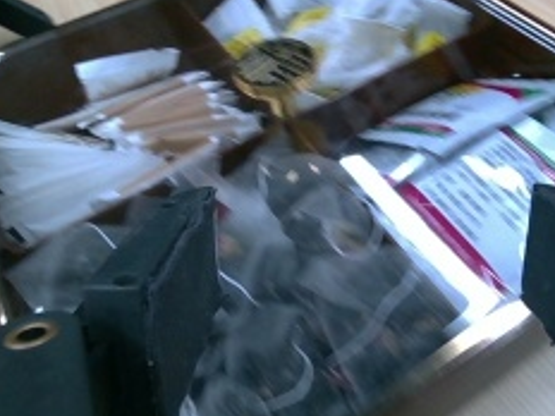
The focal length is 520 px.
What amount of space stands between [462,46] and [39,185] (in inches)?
8.12

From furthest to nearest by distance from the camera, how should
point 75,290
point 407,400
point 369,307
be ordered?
1. point 75,290
2. point 369,307
3. point 407,400

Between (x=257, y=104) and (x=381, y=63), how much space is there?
6.2 cm

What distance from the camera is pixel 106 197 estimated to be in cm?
21.4

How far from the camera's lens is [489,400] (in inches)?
7.68

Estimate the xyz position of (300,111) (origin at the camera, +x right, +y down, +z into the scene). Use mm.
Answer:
(11, -43, 231)

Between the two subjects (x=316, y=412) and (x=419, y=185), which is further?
(x=419, y=185)

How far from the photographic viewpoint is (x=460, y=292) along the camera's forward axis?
165 millimetres

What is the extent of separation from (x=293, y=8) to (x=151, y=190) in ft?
0.480

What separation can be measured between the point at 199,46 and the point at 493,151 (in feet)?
0.572

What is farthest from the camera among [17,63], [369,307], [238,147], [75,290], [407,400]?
[17,63]

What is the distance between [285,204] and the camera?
194 mm

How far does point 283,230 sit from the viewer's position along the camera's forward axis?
188 mm

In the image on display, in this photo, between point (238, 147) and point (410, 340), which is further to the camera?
point (238, 147)

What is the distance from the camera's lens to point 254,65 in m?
0.204

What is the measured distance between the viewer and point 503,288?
17.1 centimetres

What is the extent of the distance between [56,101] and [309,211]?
0.182m

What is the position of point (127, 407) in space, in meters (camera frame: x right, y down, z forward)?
(-0.019, 0.025, 0.069)

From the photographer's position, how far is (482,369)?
0.559ft

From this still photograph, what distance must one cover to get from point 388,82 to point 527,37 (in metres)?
0.070

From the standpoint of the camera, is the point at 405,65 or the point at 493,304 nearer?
the point at 493,304

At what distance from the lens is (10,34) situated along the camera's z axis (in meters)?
0.400

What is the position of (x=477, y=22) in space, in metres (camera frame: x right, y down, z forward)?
(0.105, -0.097, 0.259)
